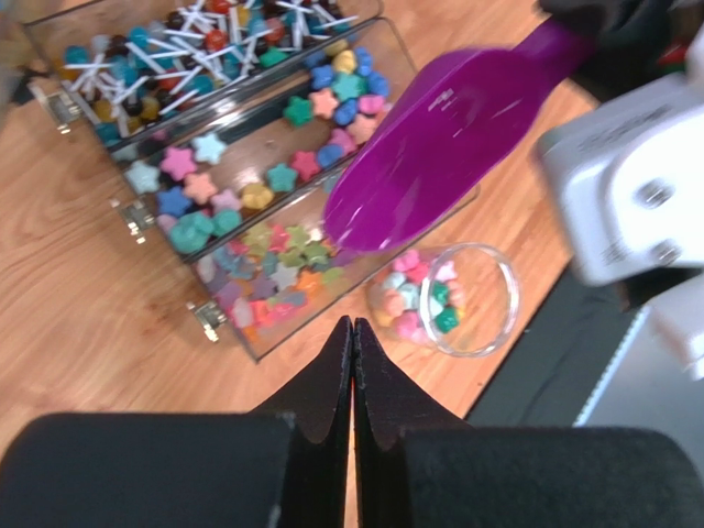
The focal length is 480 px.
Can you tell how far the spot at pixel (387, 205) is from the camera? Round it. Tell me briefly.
The distance between the lens and the spot at pixel (387, 205) is 0.22 metres.
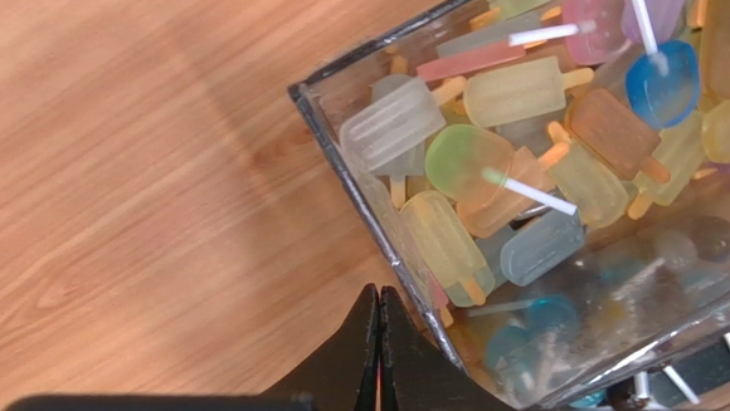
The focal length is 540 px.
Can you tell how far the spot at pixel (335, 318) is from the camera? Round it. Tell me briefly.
The distance between the lens and the spot at pixel (335, 318) is 0.17 metres.
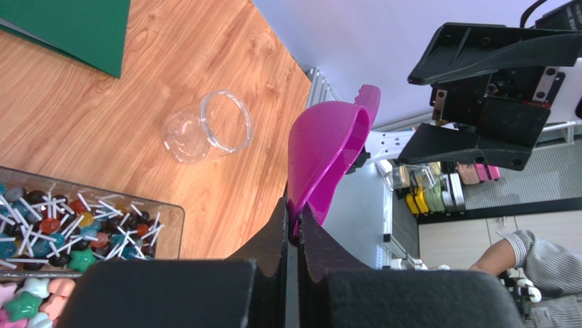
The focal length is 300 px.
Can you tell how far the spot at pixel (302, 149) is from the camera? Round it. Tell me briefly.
The distance between the lens and the spot at pixel (302, 149) is 0.15 metres.
